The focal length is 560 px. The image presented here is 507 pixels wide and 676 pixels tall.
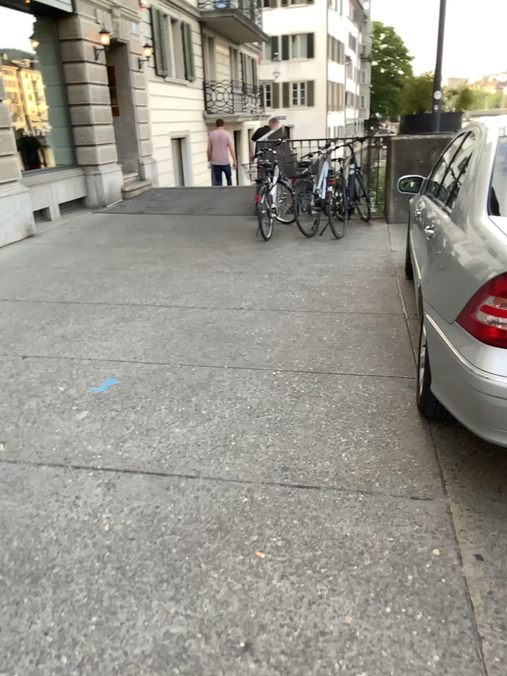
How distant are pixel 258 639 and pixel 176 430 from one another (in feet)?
4.11

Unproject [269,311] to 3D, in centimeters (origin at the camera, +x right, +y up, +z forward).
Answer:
(12, 19, 437)

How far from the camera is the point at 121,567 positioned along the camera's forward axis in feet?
6.28

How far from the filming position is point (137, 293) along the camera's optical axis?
4848 mm

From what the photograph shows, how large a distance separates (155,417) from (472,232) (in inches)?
68.2

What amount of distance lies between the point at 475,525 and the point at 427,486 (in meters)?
0.26

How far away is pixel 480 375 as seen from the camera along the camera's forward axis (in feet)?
6.04

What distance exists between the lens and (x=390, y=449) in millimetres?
2559

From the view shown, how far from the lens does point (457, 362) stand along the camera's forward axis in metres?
1.98

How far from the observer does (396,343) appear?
374 centimetres

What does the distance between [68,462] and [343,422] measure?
1313 millimetres

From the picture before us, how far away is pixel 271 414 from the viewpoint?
288cm

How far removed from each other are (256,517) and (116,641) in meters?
0.67

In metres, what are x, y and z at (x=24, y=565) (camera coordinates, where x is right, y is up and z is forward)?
(-0.80, -0.80, 1.95)

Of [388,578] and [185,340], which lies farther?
[185,340]

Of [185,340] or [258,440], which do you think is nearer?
[258,440]

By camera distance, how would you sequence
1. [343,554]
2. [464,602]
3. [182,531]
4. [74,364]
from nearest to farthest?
[464,602], [343,554], [182,531], [74,364]

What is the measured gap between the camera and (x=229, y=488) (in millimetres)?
2307

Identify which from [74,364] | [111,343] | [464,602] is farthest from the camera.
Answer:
[111,343]

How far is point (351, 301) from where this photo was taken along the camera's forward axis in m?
4.57

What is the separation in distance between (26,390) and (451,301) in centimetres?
234

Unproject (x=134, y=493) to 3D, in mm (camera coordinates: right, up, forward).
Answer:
(-490, -645, 2289)
